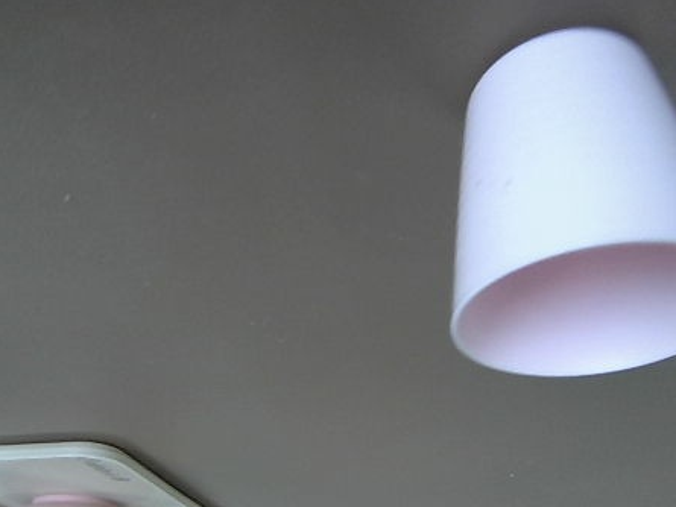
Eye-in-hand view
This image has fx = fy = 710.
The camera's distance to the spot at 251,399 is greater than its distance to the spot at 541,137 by 279mm.
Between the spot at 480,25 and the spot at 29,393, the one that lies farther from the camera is the spot at 29,393.
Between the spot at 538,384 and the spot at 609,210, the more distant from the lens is the spot at 538,384.
